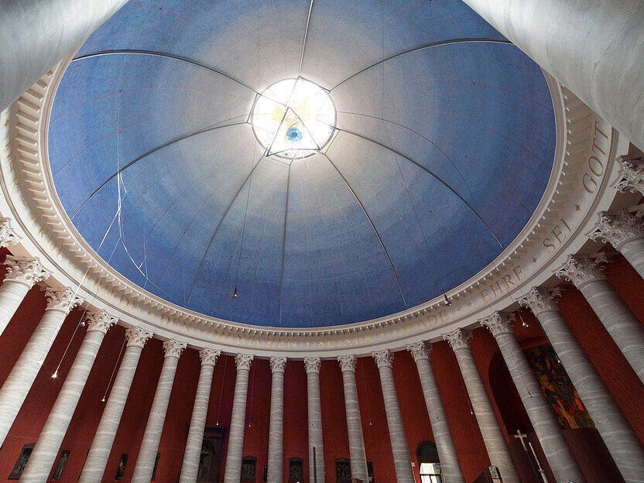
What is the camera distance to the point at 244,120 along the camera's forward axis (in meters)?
21.3

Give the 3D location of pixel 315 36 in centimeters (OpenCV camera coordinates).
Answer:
(-41, -1001, 1833)

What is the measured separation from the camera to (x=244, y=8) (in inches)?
642

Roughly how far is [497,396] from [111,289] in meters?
19.5

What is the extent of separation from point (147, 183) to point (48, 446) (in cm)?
1231

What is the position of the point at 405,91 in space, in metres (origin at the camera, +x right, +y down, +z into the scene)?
(4.11, -7.62, 19.57)

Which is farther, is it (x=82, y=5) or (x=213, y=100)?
(x=213, y=100)

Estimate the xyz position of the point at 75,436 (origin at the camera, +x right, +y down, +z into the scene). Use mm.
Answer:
(-11845, 9337, 16740)

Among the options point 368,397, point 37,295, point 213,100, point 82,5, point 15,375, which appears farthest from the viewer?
point 368,397

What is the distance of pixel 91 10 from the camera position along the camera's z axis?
2831 millimetres

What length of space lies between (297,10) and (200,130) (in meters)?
7.69

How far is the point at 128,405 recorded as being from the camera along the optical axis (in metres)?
19.3

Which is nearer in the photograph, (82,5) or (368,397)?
(82,5)

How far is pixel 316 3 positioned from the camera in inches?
668

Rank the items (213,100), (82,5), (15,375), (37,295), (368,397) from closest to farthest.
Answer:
1. (82,5)
2. (15,375)
3. (37,295)
4. (213,100)
5. (368,397)

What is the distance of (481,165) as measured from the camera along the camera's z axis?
19.1 m

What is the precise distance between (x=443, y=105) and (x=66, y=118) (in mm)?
16886

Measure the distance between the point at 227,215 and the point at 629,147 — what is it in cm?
1831

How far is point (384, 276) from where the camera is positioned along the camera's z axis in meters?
24.0

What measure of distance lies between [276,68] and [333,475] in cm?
2276

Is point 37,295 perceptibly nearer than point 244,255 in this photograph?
Yes

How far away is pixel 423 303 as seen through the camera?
20873 mm

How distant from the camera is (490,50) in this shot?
16.0 m
